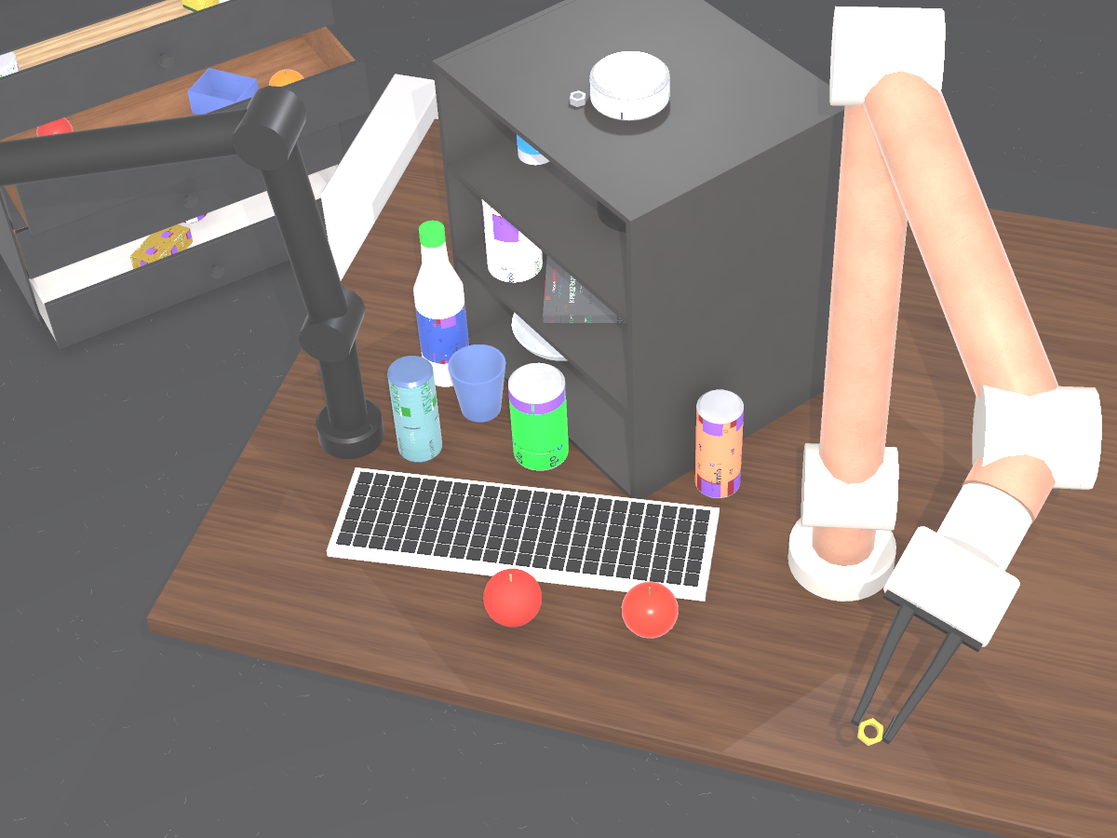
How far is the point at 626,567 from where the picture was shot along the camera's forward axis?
6.881ft

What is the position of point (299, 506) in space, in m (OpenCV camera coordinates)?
(-0.304, 0.102, 2.203)

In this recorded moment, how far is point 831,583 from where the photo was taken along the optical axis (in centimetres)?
205.2

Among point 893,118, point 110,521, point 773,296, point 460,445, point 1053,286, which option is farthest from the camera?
point 110,521

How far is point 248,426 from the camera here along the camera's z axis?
11.875ft

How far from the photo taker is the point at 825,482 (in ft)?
6.492

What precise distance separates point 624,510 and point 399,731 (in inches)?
43.29

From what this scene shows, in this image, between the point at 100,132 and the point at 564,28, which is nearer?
the point at 100,132

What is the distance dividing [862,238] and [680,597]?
1.595ft

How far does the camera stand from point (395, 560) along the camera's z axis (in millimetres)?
2127

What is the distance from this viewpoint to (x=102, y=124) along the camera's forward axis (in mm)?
3663

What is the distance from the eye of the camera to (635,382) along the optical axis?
6.702 ft

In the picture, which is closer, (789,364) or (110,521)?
(789,364)

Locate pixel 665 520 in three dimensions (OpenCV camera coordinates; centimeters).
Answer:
(12.2, 11.6, 214.3)

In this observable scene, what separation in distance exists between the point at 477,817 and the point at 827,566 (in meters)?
1.129

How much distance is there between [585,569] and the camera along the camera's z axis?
2.098 metres

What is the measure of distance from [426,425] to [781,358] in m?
0.423
